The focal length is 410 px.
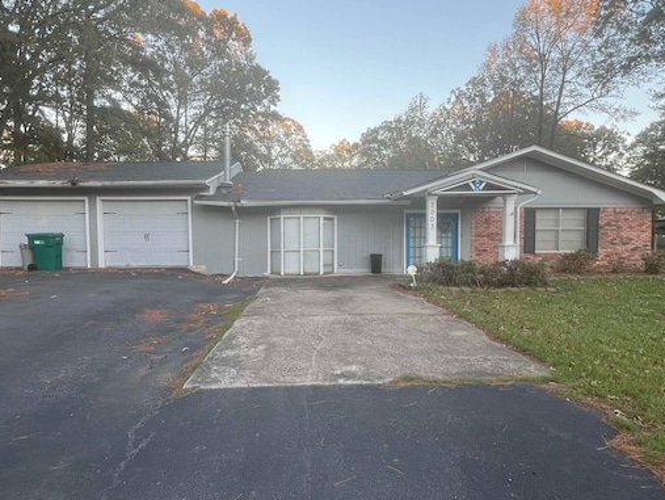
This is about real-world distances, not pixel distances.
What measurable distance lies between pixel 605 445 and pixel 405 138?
3694 cm

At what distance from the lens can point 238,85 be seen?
27401 mm

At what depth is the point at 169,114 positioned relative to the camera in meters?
24.9

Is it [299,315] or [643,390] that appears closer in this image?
[643,390]

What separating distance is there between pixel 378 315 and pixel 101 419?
4.37 m

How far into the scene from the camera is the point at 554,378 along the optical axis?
3858 mm

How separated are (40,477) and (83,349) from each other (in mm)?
2914

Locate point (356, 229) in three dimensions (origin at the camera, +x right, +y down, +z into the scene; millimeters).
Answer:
(716, -645, 12505)

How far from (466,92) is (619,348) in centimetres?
3064

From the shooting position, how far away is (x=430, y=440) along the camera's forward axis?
2.80 meters

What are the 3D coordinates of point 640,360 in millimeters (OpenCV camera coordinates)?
(3249, 1160, 4308)

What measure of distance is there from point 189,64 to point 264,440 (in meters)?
28.4

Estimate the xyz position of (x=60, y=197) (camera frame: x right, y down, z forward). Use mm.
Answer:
(-8146, -1578, 12335)

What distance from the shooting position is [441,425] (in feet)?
9.85

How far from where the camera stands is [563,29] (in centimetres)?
2438

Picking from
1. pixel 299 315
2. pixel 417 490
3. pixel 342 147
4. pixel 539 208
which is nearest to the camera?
pixel 417 490

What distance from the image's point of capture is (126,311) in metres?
7.05

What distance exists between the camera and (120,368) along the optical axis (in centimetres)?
441

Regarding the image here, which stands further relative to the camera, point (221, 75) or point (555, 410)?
point (221, 75)

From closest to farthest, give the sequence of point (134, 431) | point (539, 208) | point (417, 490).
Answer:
1. point (417, 490)
2. point (134, 431)
3. point (539, 208)

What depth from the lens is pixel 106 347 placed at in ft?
16.9

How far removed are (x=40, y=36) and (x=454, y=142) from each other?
90.5 feet

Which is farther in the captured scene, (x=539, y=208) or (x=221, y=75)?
(x=221, y=75)
